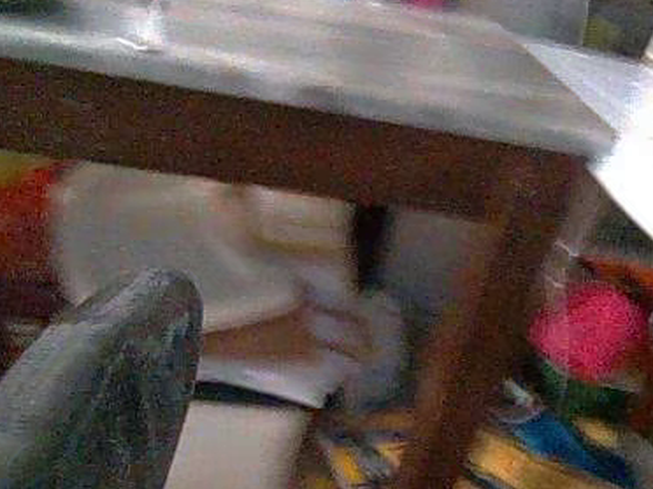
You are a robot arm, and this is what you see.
Q1. does the surface at x=132, y=389 sit closer to the lens than the surface at x=362, y=389 does
a) No
b) Yes
A1. b) Yes

Q2. please estimate depth for the surface at x=53, y=226
a) 717 mm
b) 1010 mm
A2. b) 1010 mm

Q3. Distance of the surface at x=301, y=437 from the lens?
a) 1980 mm
b) 967 mm
A3. b) 967 mm

Q4. Could you estimate how far the surface at x=90, y=209 is from the camera?
a) 1052 mm
b) 1497 mm
A4. a) 1052 mm

Q5. The surface at x=330, y=442 is how far from the camera?
a) 1022 mm
b) 1754 mm
A5. a) 1022 mm

Q6. From the viewpoint of this shot, is the surface at x=297, y=444 under 410 mm away?
a) No
b) Yes
A6. a) No

Q7. distance from the surface at x=297, y=444 to the surface at x=53, y=226?
a) 272 mm
b) 459 mm
c) 774 mm
d) 1306 mm
A7. b) 459 mm

